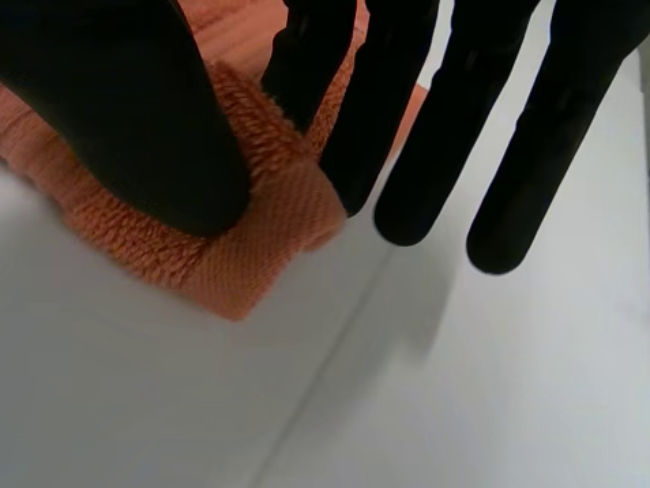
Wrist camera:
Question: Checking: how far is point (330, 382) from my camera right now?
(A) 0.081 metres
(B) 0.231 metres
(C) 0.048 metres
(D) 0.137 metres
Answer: D

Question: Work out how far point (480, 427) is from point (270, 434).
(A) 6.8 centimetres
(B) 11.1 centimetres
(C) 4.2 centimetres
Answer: A

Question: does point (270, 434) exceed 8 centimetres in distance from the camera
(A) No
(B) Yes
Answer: B

